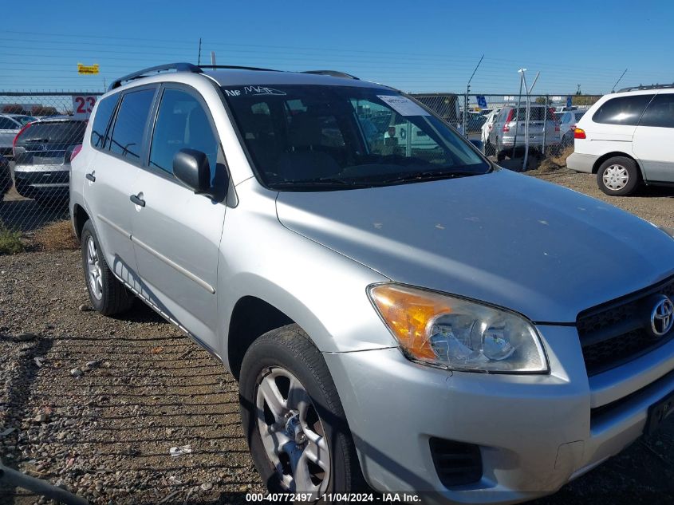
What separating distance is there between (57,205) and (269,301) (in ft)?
27.6

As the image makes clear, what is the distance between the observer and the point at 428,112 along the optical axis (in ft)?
13.0

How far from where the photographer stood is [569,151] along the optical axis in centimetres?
1694

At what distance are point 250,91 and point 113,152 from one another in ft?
4.95

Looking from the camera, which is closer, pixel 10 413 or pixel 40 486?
pixel 40 486

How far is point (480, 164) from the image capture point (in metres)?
3.47

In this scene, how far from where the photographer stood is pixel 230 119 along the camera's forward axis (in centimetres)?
289

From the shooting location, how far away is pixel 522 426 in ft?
5.76

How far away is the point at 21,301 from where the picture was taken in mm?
5117

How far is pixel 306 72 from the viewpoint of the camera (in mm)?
3910

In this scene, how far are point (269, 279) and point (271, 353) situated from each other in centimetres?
29

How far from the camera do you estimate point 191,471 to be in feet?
9.01

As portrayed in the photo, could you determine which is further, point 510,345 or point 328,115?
point 328,115

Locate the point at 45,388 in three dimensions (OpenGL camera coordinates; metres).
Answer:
(-1.80, -0.84, -3.51)

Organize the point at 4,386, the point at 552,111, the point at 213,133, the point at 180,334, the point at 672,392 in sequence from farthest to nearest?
the point at 552,111
the point at 180,334
the point at 4,386
the point at 213,133
the point at 672,392

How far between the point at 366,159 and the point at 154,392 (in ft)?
6.29

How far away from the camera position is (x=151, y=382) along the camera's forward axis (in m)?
3.63

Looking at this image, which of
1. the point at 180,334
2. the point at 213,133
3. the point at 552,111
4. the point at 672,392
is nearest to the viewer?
the point at 672,392

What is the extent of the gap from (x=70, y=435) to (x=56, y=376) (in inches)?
31.2

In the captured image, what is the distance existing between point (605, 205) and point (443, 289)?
62.8 inches

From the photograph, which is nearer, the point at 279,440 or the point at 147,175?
the point at 279,440

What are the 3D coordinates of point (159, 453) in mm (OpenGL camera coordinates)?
(-900, -1022, -2887)

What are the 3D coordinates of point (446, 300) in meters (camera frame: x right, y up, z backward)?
(0.36, -0.16, -1.88)
